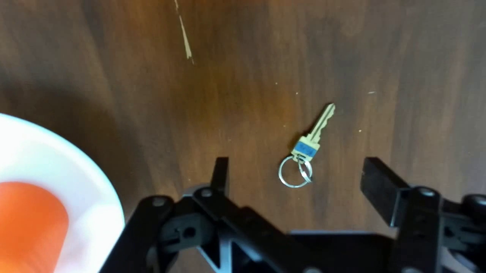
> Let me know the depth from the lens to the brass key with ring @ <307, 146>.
about 210 mm
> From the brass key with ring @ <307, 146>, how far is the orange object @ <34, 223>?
about 177 mm
